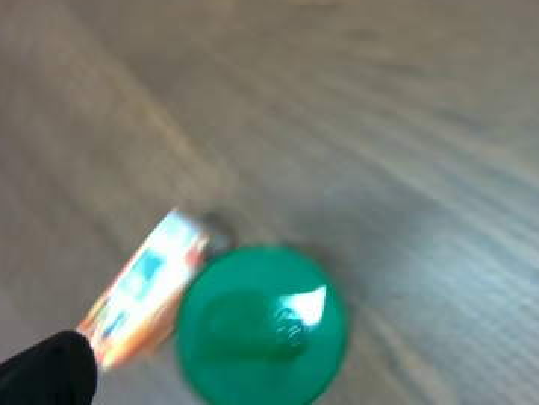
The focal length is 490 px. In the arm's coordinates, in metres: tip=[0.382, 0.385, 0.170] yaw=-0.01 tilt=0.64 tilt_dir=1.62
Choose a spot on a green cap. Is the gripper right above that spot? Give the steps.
Green cap: pixel (261, 342)
Spot straight below the gripper: (342, 323)
Offset right in the image ≈ -0.030 m
Offset up in the image ≈ -0.007 m
Image right, in the arm's axes = (cos(yaw), sin(yaw)) = (cos(-0.01), sin(-0.01)) = (1.000, -0.010)
Image up, in the arm's axes = (-sin(yaw), cos(yaw)) = (0.010, 1.000)
Move = offset right × image right + offset up × image up = -0.030 × (1.000, -0.010) + (-0.007) × (0.010, 1.000) = (-0.030, -0.007) m
Goal = tip + move = (0.382, 0.385) + (-0.030, -0.007) = (0.352, 0.378) m
Distance to move = √((-0.030)² + (-0.007)²) = 0.031 m
Lined up (within 0.02 m)? 0.031 ≥ 0.02, so no
